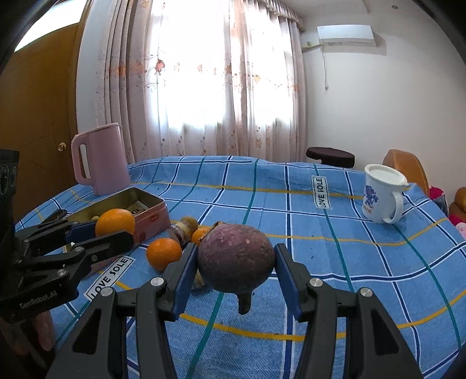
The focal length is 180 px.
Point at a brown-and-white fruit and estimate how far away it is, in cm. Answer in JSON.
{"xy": [182, 230], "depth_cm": 24.7}
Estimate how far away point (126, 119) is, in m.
0.882
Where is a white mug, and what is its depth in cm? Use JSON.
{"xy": [381, 192], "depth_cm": 24.6}
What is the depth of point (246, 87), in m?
1.392
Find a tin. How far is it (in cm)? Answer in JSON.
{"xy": [151, 216], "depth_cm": 26.6}
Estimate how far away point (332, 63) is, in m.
1.615
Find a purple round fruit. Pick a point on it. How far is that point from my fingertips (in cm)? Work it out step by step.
Where the fingertips would meet: at (236, 250), depth ≈ 12.9 cm
Purple round fruit: at (236, 259), depth ≈ 9.4 cm
Forward = object depth - fingertip depth = 9.4 - 12.9 = -3.5 cm
Right of the fingertips ≈ 0.0 cm
Down from the fingertips ≈ -0.5 cm
Total distance = sqrt(forward^2 + right^2 + down^2) = sqrt((-3.5)^2 + 0.0^2 + (-0.5)^2) = 3.5 cm
